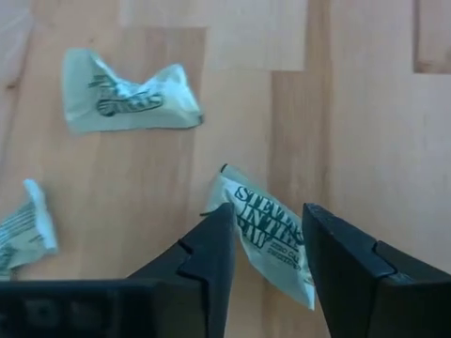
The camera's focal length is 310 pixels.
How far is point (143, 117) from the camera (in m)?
0.127
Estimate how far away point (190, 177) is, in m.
0.125
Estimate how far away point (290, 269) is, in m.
0.107
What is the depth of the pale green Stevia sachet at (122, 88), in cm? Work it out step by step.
Real span: about 5.0 cm
Edge pixels: (63, 91), (188, 86)
Apparent span = sqrt((188 - 63)^2 + (91 - 86)^2) = 125 px
Distance from the camera = focal length * real span / apparent span = 310 * 5.0 / 125 = 12.4 cm
